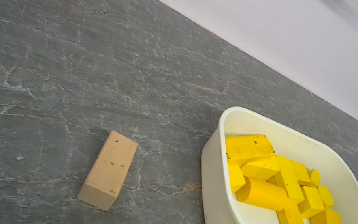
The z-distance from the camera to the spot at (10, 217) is 8.6 inches.
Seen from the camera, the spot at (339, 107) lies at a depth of 29.5 inches.
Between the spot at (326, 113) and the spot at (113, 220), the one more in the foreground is the spot at (113, 220).
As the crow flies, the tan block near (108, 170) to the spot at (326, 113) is 22.9 inches.
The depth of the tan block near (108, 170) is 9.7 inches.
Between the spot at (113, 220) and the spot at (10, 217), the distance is 3.1 inches.
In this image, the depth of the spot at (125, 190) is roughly 10.9 inches.
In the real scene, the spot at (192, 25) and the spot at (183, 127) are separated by 10.2 inches, point to point.
